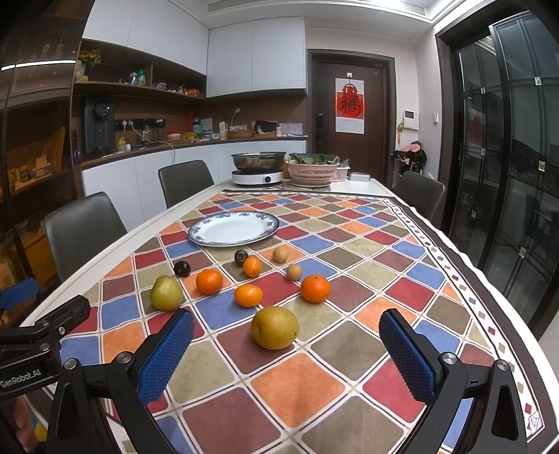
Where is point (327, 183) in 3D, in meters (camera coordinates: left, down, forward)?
(-0.207, -0.191, 0.953)

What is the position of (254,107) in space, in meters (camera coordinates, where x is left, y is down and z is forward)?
(0.277, -1.288, 2.155)

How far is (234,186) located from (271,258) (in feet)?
2.320

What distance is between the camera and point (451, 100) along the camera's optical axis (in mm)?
1255

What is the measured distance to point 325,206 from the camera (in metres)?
0.694

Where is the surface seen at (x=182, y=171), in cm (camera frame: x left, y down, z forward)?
(50.0, -28.9, 105.7)

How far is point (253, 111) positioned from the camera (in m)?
2.175

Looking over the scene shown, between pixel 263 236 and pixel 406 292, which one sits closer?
pixel 406 292

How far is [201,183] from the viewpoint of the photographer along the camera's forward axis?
1.157 meters

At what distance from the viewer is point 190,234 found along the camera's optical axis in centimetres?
47.5

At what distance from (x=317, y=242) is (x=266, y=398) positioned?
1.104ft

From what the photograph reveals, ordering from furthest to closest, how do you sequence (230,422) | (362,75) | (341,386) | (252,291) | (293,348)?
(362,75), (252,291), (293,348), (341,386), (230,422)

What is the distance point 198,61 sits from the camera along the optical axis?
166.5 centimetres

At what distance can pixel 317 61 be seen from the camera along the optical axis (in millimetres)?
2015

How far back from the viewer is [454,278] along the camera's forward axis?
30.9 cm

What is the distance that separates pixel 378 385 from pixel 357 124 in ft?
8.449

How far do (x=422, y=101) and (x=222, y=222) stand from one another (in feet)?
7.886

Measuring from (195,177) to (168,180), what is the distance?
7.37 inches

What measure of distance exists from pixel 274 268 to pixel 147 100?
1938mm

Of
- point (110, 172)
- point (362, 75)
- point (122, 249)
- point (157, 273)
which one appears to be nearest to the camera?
point (157, 273)

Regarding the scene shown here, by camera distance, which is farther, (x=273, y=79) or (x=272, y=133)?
(x=272, y=133)

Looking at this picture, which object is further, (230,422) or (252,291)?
(252,291)

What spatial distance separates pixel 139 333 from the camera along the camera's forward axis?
0.726ft
